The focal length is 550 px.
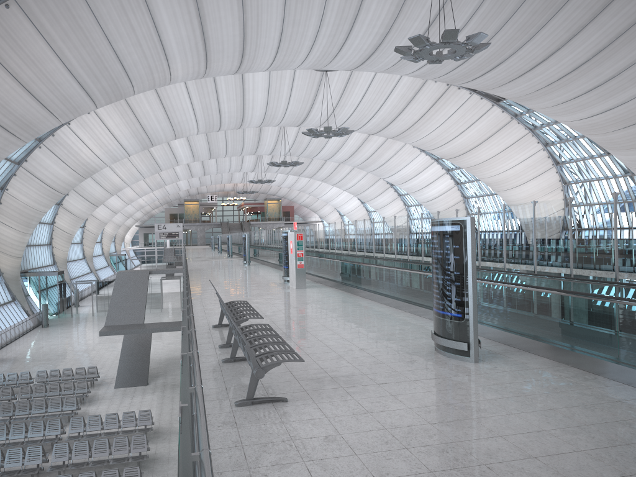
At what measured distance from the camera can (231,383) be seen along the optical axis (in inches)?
253

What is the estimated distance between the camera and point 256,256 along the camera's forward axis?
36785 millimetres

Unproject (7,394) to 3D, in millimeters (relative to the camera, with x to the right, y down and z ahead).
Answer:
(-13797, 6919, 24496)

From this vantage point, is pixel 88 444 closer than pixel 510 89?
Yes

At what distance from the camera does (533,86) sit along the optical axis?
34.5 meters

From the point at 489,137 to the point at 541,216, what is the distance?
138 feet

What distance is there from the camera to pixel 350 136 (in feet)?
210

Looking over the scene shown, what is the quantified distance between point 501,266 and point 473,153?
141 feet

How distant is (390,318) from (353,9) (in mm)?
20759

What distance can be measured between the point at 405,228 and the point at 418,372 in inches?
372

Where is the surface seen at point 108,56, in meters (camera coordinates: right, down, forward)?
(-9.70, -8.44, 25.49)

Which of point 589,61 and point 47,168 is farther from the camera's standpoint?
point 47,168

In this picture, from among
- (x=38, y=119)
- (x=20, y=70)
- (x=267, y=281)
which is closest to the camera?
(x=267, y=281)

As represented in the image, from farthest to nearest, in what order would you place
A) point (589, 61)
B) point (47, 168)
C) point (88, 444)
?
point (47, 168) → point (589, 61) → point (88, 444)

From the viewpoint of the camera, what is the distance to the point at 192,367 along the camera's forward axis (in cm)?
668

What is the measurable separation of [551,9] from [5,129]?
27.6 m

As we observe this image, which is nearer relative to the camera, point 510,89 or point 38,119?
point 38,119

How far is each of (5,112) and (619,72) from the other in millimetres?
32453

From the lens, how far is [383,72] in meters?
36.3

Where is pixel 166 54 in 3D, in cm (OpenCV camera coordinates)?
(-747, -906, 2711)

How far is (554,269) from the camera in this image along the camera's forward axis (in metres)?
9.50

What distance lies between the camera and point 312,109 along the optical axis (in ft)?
154

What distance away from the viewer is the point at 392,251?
16871mm
